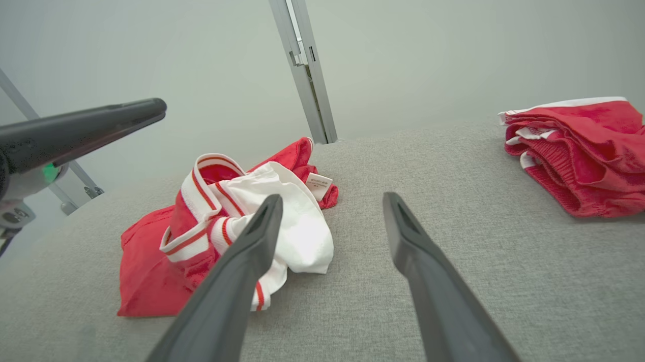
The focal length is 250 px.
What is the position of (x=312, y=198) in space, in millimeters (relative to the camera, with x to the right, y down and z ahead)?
(-9, 15, 223)

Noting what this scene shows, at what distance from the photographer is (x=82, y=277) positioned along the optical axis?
0.303 m

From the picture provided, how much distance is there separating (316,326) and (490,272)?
5.32 inches

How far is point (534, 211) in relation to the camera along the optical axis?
0.217m

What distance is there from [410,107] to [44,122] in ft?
2.251

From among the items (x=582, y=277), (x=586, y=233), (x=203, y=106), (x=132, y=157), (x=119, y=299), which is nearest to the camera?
(x=582, y=277)

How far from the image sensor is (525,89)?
1.972 ft

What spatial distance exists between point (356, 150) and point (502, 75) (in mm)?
474

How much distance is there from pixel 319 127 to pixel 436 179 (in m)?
0.509

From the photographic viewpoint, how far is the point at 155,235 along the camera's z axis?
0.296m

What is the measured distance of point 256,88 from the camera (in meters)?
0.702

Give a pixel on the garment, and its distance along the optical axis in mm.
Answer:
(211, 223), 187 mm

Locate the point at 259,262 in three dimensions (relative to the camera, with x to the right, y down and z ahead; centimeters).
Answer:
(-2.2, 2.8, 8.5)

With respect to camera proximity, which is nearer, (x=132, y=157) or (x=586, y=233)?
(x=586, y=233)

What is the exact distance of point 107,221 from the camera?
1.358 ft

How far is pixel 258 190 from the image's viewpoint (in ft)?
0.699

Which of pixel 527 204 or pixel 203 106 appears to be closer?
pixel 527 204

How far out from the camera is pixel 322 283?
0.213 meters
